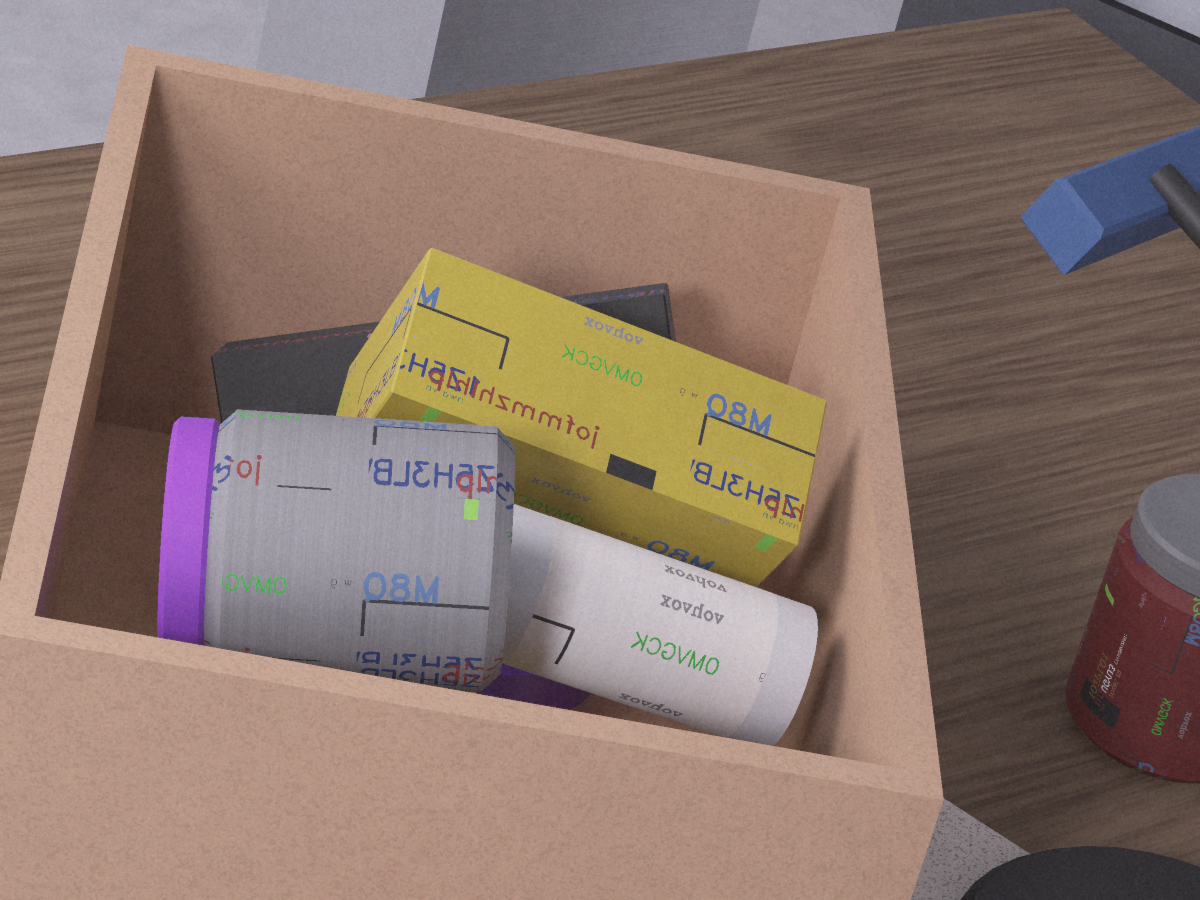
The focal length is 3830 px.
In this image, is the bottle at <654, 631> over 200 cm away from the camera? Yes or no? No.
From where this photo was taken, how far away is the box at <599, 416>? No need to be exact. 134 cm.
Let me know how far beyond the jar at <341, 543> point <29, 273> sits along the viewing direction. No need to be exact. 47 cm.
